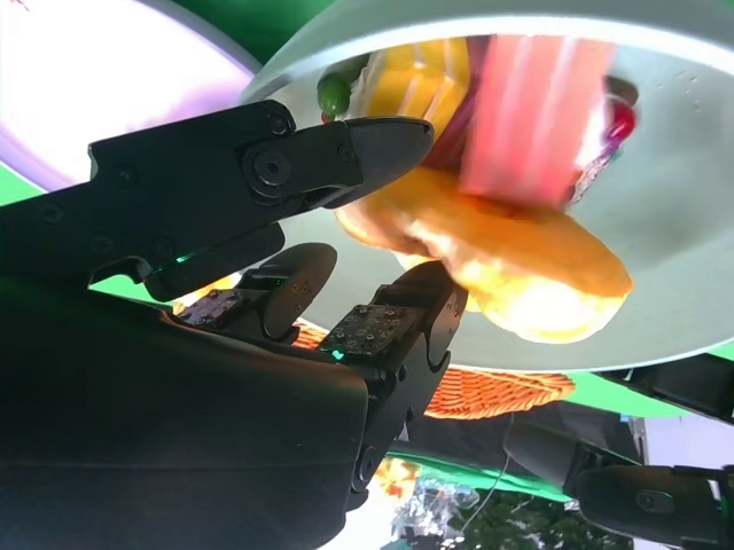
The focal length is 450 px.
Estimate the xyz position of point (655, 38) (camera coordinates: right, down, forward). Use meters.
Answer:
(0.048, -0.040, 0.075)

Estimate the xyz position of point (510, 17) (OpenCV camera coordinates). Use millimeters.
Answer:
(24, -45, 78)

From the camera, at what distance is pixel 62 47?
20.0cm

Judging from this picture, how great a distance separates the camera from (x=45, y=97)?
23.2cm

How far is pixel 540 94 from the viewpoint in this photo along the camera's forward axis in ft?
0.38

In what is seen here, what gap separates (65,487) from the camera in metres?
0.05

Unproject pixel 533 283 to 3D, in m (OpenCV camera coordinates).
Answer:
(0.044, 0.003, 0.122)

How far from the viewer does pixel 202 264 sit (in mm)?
84

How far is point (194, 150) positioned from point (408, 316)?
0.205 ft

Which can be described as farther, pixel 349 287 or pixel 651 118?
pixel 349 287

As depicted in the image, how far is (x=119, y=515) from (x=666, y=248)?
214mm

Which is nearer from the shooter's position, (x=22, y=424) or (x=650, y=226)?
(x=22, y=424)

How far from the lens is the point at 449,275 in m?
0.12

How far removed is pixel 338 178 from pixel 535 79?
2.44 inches

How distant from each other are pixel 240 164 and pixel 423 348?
0.197 ft

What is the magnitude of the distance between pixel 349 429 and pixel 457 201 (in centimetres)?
7.9

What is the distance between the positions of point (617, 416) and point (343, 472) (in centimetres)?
113.7

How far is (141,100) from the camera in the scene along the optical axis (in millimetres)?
226

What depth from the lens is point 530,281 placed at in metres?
0.12

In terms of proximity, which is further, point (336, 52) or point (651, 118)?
point (651, 118)

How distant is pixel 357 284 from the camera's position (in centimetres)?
22.2

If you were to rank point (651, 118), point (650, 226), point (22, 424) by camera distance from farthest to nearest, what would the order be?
point (650, 226) > point (651, 118) > point (22, 424)

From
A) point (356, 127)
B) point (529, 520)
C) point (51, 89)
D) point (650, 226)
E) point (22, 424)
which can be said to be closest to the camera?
point (22, 424)
